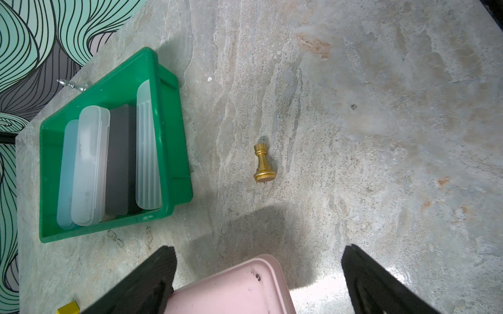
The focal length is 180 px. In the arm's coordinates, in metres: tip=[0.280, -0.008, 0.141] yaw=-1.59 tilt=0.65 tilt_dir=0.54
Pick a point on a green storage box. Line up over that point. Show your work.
Green storage box: at (112, 92)
Spot straight below the gripper: (296, 206)
Gap right in the image ≈ -0.326 m
Gap up in the image ≈ 0.176 m
Image right, in the arm's axes = (cos(yaw), sin(yaw)) = (cos(-1.59), sin(-1.59)) = (-0.019, -1.000)
Image up, in the arm's axes = (-sin(yaw), cos(yaw)) = (1.000, -0.019)
Move = gap right * image right + gap up * image up = -0.326 * (-0.019, -1.000) + 0.176 * (1.000, -0.019) = (0.182, 0.323) m
Goal = tip + move = (0.280, -0.008) + (0.182, 0.323) = (0.462, 0.315) m
Distance to move = sqrt(0.182^2 + 0.323^2) = 0.371 m
Lined up already (within 0.02 m)? 0.371 >= 0.02, so no
